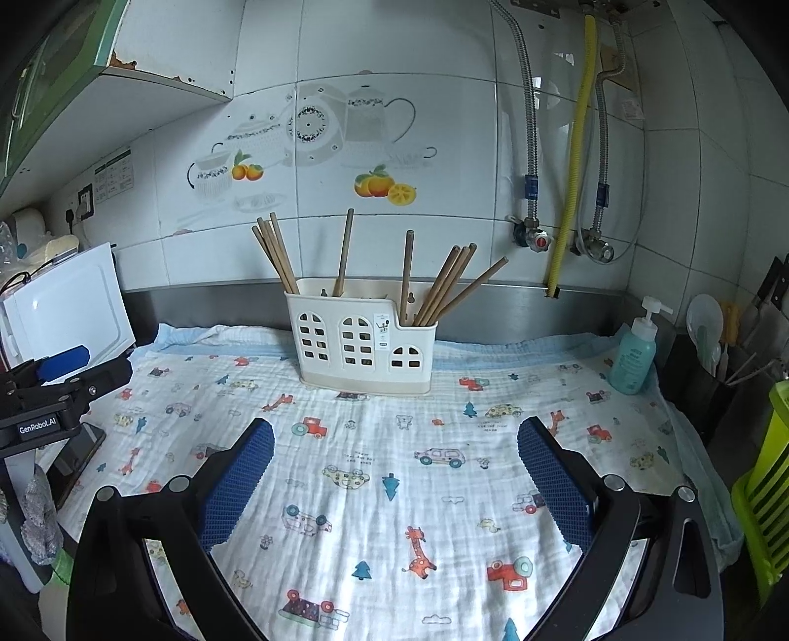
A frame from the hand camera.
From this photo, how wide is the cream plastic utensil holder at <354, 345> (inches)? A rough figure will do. 7 in.
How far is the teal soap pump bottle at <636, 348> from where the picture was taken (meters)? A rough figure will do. 0.36 m.
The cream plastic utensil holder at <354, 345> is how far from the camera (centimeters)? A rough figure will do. 39 cm.
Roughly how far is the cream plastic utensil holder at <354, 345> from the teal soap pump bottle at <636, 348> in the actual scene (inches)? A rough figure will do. 17 in.
